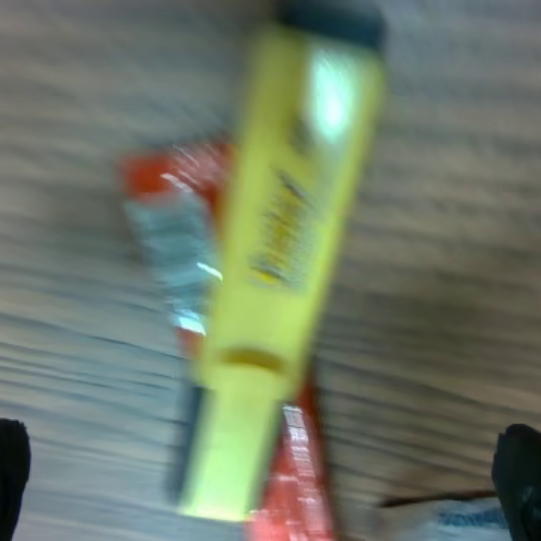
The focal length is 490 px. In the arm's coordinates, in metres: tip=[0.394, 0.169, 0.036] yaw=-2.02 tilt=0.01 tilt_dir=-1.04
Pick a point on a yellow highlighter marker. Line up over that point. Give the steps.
Yellow highlighter marker: at (314, 96)
Spot straight below the gripper: (264, 337)
Gap right in the picture ≈ 0.009 m
Gap up in the picture ≈ 0.063 m
Picture right, in the arm's axes = (cos(yaw), sin(yaw)) = (cos(-2.02), sin(-2.02)) = (-0.434, -0.901)
Picture up, in the arm's axes = (-sin(yaw), cos(yaw)) = (0.901, -0.434)
Move = gap right · picture right + gap up · picture up = 0.009 · (-0.434, -0.901) + 0.063 · (0.901, -0.434) = (0.053, -0.035) m
New position = tip + move = (0.394, 0.169) + (0.053, -0.035) = (0.447, 0.134) m
Distance to move = √(0.053² + (-0.035)²) = 0.064 m
Already lined up (within 0.02 m)? 0.064 ≥ 0.02, so no
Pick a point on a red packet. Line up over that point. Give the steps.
Red packet: at (173, 175)
Spot straight below the gripper: (264, 337)
Gap right in the picture ≈ -0.022 m
Gap up in the picture ≈ 0.045 m
Picture right, in the arm's axes = (cos(yaw), sin(yaw)) = (cos(-2.02), sin(-2.02)) = (-0.434, -0.901)
Picture up, in the arm's axes = (-sin(yaw), cos(yaw)) = (0.901, -0.434)
Move = gap right · picture right + gap up · picture up = -0.022 · (-0.434, -0.901) + 0.045 · (0.901, -0.434) = (0.050, 0.000) m
New position = tip + move = (0.394, 0.169) + (0.050, 0.000) = (0.444, 0.169) m
Distance to move = √(0.050² + 0.000²) = 0.050 m
Already lined up (within 0.02 m)? 0.050 ≥ 0.02, so no
